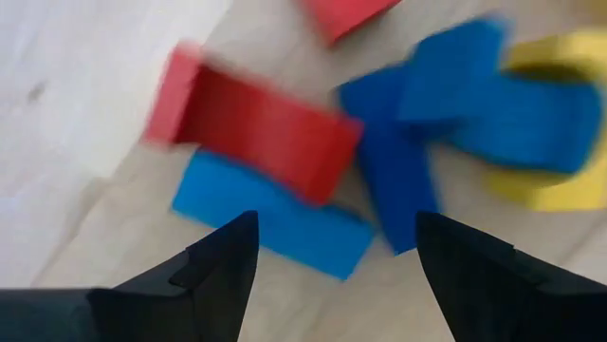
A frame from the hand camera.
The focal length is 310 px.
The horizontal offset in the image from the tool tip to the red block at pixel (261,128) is 1 inch to the left.
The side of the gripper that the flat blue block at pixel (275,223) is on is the left.
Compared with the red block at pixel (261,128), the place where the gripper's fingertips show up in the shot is lower.
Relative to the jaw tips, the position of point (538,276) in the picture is lower.
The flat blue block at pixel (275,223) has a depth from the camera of 4 inches.
